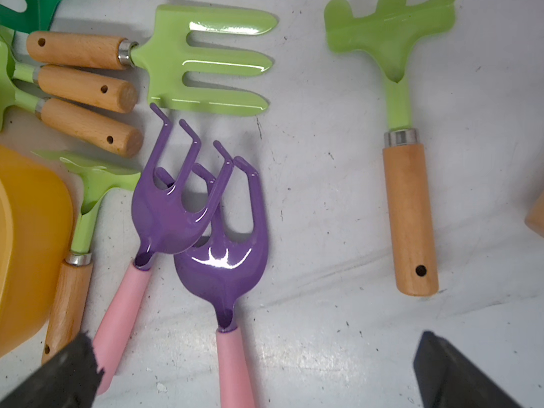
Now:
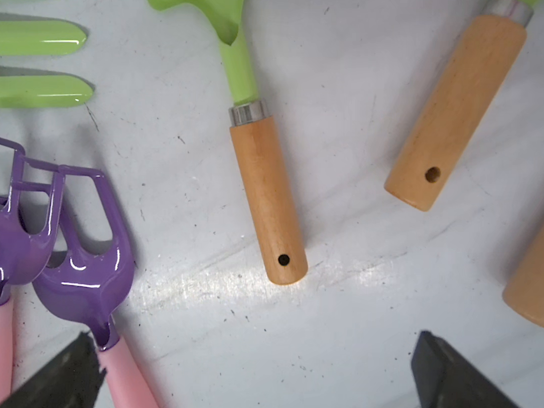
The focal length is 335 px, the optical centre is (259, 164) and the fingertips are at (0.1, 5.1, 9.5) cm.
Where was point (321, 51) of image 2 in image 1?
[469, 100]
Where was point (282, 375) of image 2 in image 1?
[387, 403]
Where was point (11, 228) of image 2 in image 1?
[171, 206]
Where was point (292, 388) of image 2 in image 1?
out of view
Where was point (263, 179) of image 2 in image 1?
[411, 193]
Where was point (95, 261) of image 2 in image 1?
[233, 250]
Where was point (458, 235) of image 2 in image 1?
out of view
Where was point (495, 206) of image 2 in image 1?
out of view
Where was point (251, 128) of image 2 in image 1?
[408, 148]
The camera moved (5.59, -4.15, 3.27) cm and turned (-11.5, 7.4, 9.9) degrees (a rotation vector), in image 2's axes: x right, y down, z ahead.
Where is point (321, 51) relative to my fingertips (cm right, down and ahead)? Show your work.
In image 1: (469, 100)
Lens distortion: small
With the camera's turn undone = (469, 100) rotated by (11.5, -7.4, -9.9) degrees = (406, 1)
Shift in x = 406 - 321 = 85 px
Pixels from centre = 406 - 259 = 147 px
Depth = (focal length * move right - pixels from centre * move ahead) / shift = (335 * 5.59 - 147 * 3.27) / 85 = (1872.65 - 480.69) / 85 = 1391.96 / 85 = 16.4 cm
Right of the camera: about 3.0 cm
Down from the camera: about -5.2 cm
Offset = (right, down, depth) - fingertips = (3.0, -5.2, 16.4) - (0.1, 5.1, 9.5) = (2.9, -10.3, 6.9) cm
If I closed now, would that point be between the fingertips? no
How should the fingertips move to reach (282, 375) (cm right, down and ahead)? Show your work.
In image 1: (387, 403)
Lens distortion: small
With the camera's turn undone = (387, 403) rotated by (11.5, -7.4, -9.9) degrees = (357, 288)
Shift in y = 288 - 375 = -87 px
Pixels from centre = 288 - 164 = 124 px
Depth = (focal length * move down - pixels from centre * move ahead) / shift = (335 * (-4.15) - 124 * 3.27) / (-87) = (-1390.25 - 405.48) / (-87) = -1795.73 / (-87) = 20.6 cm
Right of the camera: about 1.4 cm
Down from the camera: about 12.1 cm
Offset = (right, down, depth) - fingertips = (1.4, 12.1, 20.6) - (0.1, 5.1, 9.5) = (1.3, 7.0, 11.1) cm
If I closed now, would that point be between the fingertips? no
